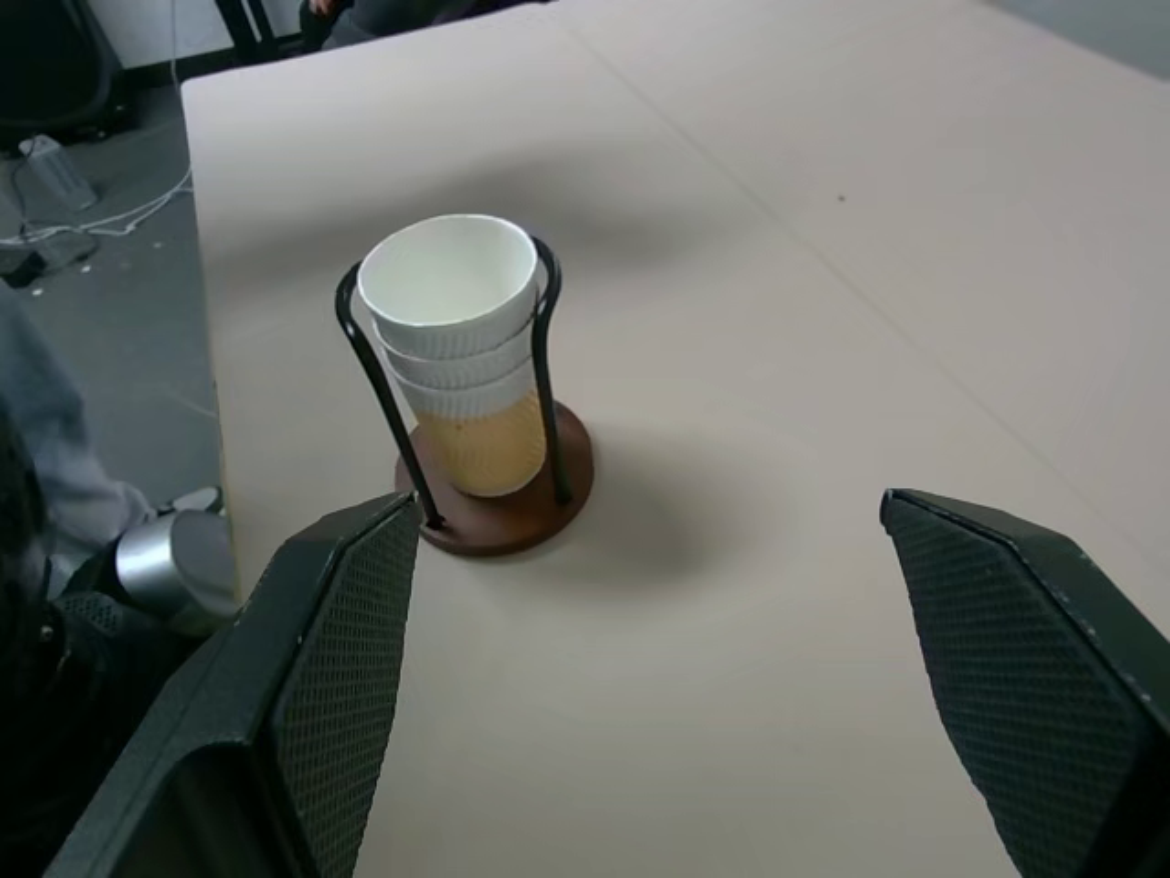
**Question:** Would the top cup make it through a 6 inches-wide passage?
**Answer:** Yes.

